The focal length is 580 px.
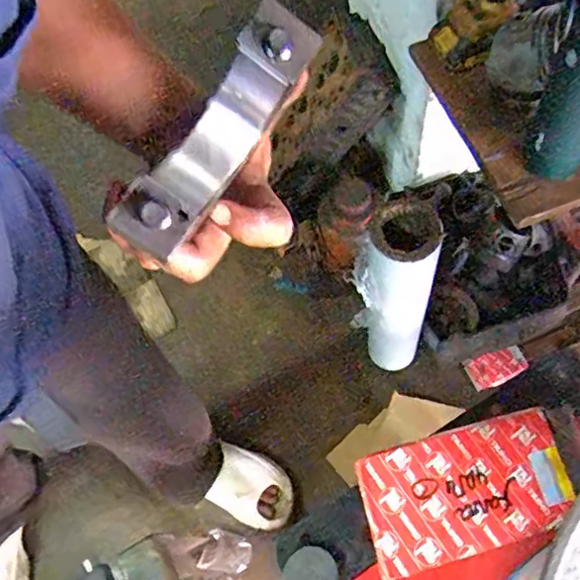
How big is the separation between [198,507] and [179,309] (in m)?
0.45

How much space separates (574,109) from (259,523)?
0.91m

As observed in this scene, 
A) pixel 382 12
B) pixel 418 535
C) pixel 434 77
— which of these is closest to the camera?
pixel 418 535

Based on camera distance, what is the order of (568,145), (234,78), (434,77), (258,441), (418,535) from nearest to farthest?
1. (234,78)
2. (418,535)
3. (568,145)
4. (434,77)
5. (258,441)

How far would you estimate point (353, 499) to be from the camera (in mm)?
1200

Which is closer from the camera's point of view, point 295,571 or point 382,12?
point 295,571

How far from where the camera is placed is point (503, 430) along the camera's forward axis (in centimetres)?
44.4

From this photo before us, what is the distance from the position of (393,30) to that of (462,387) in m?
0.74

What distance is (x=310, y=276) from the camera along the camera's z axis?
4.237ft

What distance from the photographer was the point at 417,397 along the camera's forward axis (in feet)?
3.94

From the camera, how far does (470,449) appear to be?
44.0cm

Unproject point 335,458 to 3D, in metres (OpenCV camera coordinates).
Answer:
(0.098, 0.361, 1.236)

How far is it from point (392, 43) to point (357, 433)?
0.77 meters

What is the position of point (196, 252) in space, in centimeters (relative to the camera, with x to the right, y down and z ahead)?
(-4.8, -1.9, 31.5)

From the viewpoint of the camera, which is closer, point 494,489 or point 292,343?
point 494,489

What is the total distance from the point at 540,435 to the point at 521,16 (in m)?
0.57

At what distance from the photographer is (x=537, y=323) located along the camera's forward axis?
1.17m

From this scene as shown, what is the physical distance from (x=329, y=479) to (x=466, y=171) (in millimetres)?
717

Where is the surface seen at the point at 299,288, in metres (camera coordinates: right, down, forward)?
(0.024, -0.002, 1.316)

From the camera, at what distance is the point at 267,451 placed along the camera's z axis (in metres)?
1.27

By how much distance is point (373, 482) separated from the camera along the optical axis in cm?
43.9

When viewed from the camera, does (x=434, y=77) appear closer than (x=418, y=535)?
No

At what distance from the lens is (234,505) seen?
114.7 centimetres
